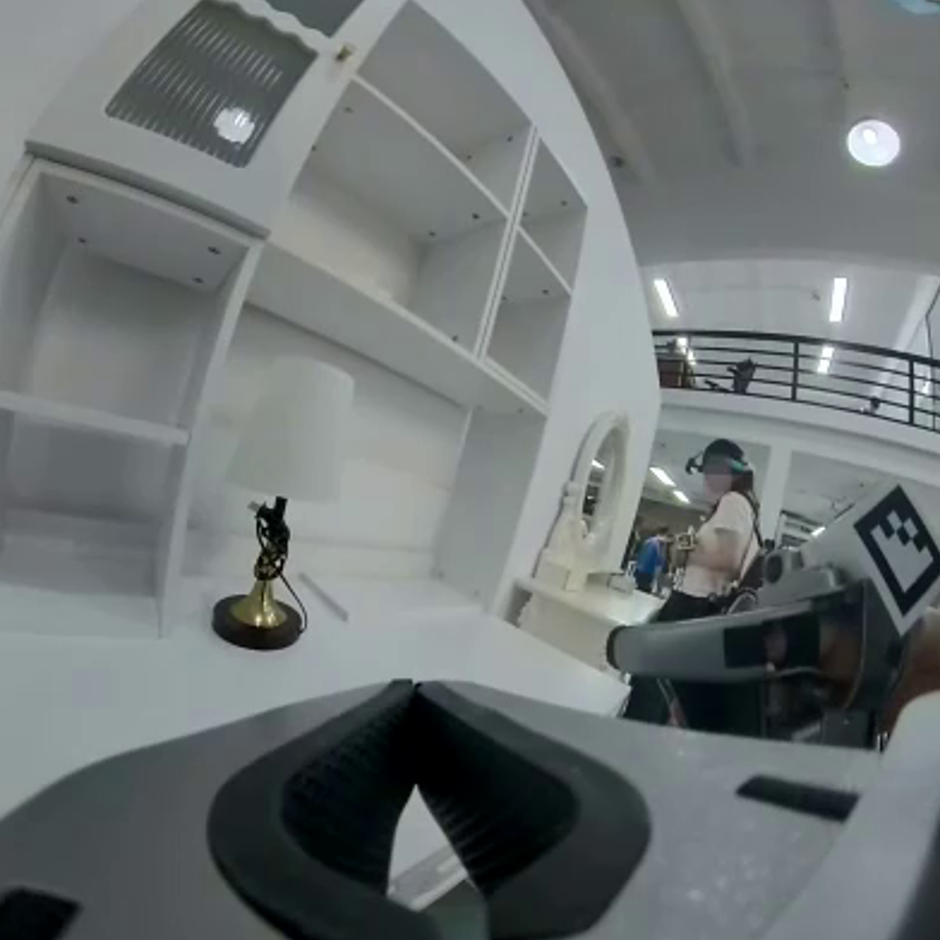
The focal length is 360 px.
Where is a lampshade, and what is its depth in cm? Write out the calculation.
Pixel: (291, 444)
Edge pixels: (248, 421), (345, 435)
Apparent size = √((345 − 248)² + (435 − 421)²) = 98 px
Actual size ≈ 12.5 cm
Distance from the camera = focal length × actual size / apparent size = 360 × 12.5 / 98 = 45.9 cm
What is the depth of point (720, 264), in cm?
274.7
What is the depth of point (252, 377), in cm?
61.2
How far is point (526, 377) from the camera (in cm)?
86.4
